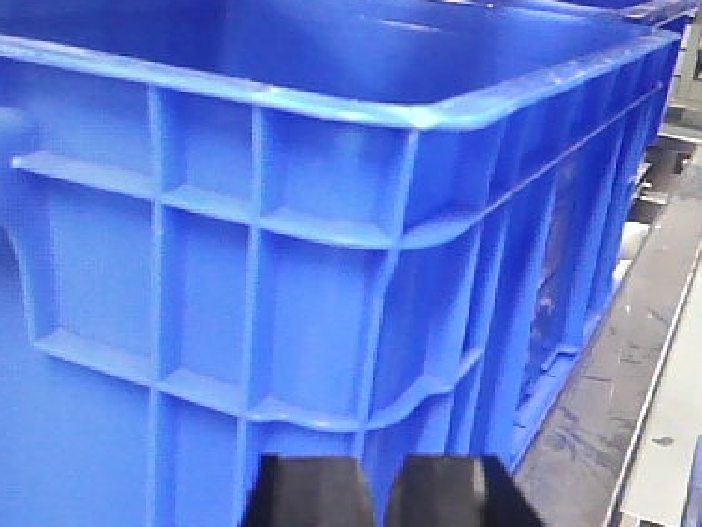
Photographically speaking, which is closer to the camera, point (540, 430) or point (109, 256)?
point (109, 256)

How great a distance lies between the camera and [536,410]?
405 millimetres

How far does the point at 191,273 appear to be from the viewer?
0.23 metres

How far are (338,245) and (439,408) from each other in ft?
0.26

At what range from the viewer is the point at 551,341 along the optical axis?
1.432 ft

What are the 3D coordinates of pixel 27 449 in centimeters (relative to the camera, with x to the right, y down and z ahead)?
(-9.4, 5.4, 27.4)

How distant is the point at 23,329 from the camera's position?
0.26m

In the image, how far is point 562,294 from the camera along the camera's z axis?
0.43 m

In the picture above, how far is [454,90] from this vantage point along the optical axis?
23.47 inches

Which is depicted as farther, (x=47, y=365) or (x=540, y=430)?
(x=540, y=430)

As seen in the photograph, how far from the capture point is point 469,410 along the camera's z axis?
292mm

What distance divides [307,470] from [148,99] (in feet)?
0.43

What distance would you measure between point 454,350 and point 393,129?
7.8 cm

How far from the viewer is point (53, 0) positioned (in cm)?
48.9

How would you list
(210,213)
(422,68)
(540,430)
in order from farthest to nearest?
(422,68) → (540,430) → (210,213)

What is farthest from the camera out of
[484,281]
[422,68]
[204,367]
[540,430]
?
[422,68]

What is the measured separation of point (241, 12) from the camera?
64.4cm

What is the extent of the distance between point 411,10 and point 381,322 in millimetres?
416

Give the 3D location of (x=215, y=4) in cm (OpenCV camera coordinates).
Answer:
(-9.0, -17.1, 62.5)

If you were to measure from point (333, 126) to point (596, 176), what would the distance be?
245 millimetres

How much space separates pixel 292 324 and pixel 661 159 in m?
0.71

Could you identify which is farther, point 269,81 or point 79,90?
point 269,81

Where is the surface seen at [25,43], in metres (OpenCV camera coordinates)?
(-0.076, -0.051, 0.222)
